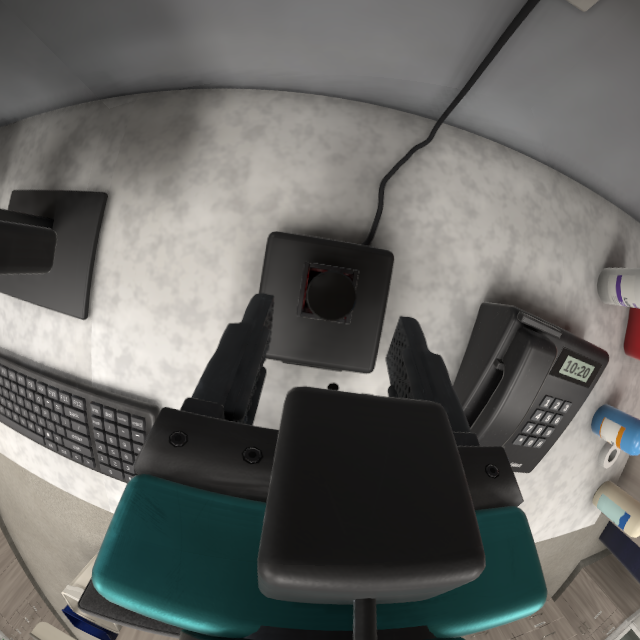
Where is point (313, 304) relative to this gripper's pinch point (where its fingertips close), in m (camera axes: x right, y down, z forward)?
(-0.011, -0.013, 0.024)

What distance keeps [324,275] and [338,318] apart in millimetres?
27

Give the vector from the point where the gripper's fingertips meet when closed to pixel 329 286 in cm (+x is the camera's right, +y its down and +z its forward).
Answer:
(-0.1, -2.4, 2.3)

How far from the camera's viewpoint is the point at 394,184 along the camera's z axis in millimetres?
311

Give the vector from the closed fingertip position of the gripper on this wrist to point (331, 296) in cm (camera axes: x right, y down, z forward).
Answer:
(0.0, -1.8, 2.4)

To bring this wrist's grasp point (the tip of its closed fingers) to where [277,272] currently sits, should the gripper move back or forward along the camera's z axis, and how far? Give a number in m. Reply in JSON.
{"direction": "forward", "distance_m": 0.117}

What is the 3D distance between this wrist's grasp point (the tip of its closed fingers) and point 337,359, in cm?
13.2

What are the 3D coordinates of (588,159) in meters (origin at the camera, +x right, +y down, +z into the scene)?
(0.336, -0.201, 0.251)

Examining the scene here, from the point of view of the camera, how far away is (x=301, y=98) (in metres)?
0.295

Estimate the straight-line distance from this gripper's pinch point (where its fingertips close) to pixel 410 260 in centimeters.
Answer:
19.8

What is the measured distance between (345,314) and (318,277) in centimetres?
2.7

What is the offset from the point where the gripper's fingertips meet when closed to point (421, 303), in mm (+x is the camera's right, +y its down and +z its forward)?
(104, -22, 169)

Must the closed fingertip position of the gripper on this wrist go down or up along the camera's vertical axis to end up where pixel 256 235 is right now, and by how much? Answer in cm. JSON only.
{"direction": "up", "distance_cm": 9.3}

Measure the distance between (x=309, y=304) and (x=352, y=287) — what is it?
2.7cm

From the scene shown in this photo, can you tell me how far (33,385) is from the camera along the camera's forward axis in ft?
0.992

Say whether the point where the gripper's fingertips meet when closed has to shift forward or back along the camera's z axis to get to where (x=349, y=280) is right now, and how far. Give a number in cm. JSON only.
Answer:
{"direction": "forward", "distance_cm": 2.3}

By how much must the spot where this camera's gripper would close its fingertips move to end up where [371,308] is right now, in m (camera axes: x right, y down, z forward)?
(0.040, -0.015, 0.123)

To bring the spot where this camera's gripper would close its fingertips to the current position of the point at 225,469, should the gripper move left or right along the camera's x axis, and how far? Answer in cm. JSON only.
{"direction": "left", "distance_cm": 2.7}

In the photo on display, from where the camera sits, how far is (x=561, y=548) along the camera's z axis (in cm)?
150.4

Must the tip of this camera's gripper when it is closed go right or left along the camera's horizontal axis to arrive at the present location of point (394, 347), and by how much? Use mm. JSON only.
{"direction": "right", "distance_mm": 30}
